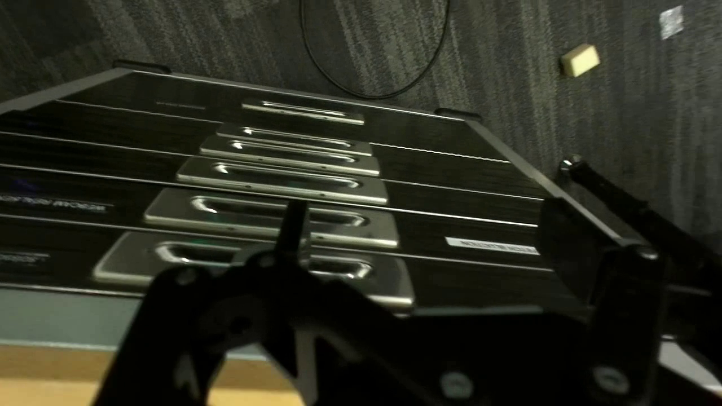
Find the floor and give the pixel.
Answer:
[496,84]

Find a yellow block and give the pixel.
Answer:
(581,61)

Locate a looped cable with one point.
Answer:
(369, 97)

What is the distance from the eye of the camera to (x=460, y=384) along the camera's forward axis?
0.066 metres

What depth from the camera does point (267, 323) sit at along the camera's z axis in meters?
0.103

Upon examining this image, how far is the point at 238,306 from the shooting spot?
9.8 cm

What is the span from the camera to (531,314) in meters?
0.090

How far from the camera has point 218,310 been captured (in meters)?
0.096
